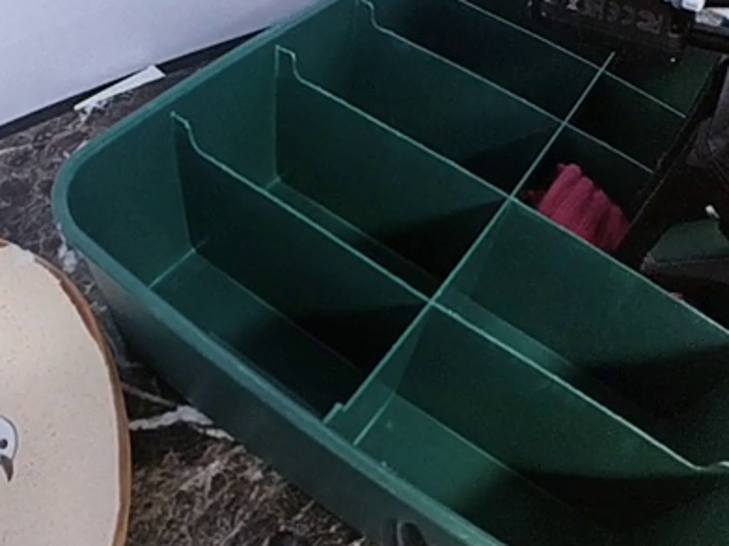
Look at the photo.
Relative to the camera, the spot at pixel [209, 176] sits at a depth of 22.9 centimeters.
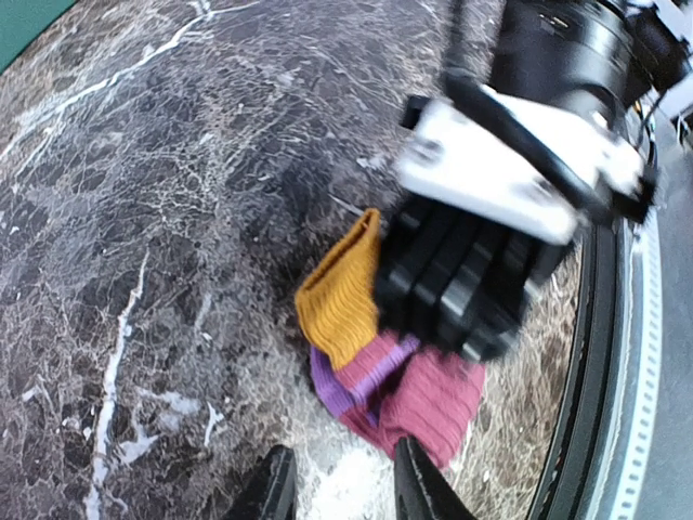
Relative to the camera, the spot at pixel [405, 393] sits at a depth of 13.4 centimeters.
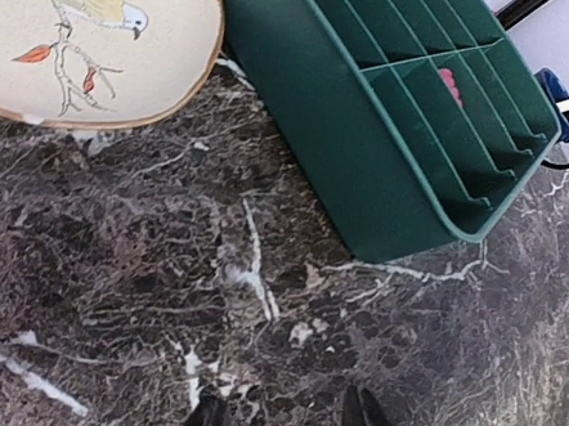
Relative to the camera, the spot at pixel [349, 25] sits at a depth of 27.8 centimeters.
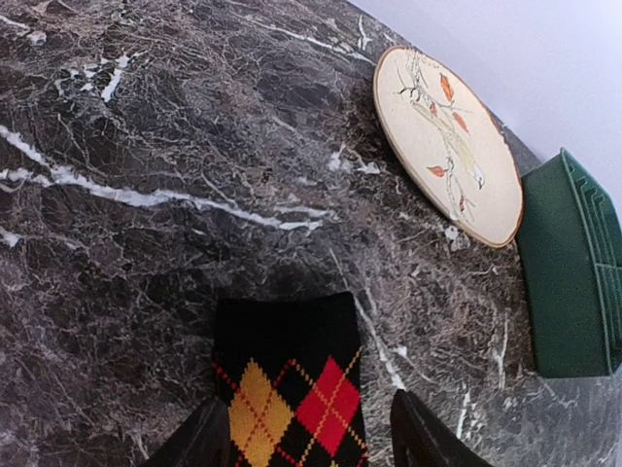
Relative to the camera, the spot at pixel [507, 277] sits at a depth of 27.9 centimeters.
